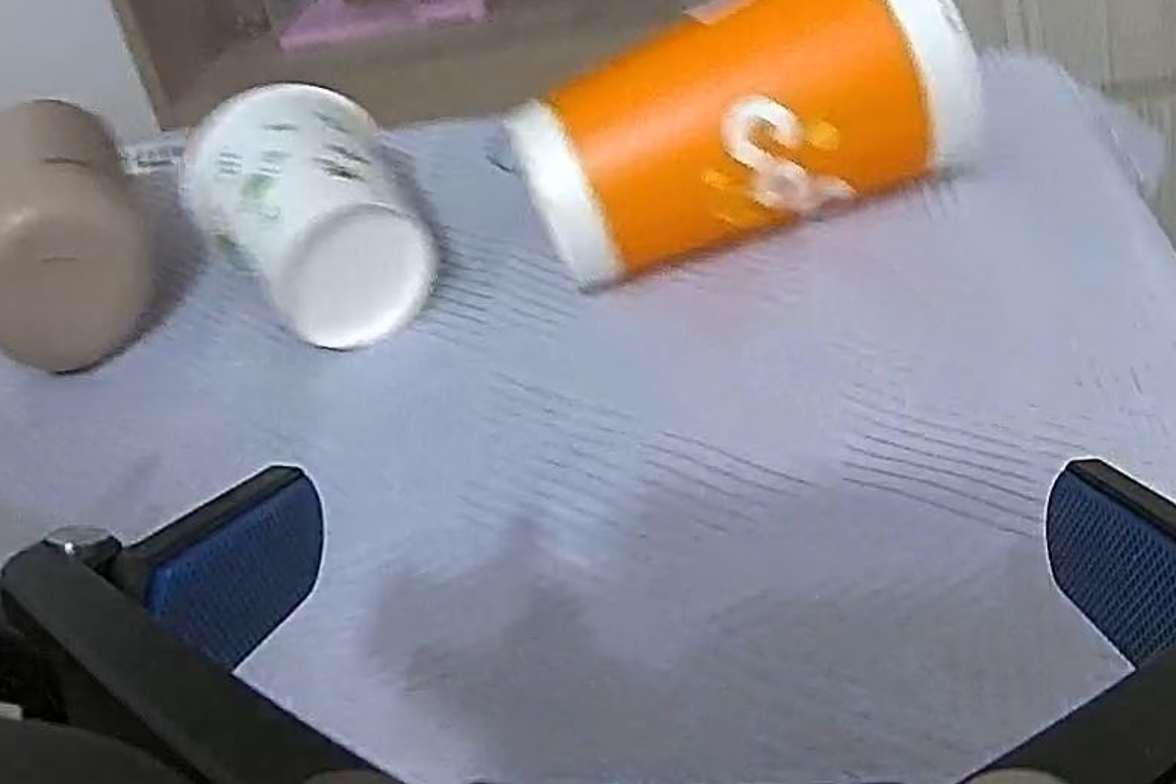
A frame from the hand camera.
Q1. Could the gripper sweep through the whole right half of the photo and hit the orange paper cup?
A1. yes

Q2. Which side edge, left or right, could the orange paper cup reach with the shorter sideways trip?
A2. right

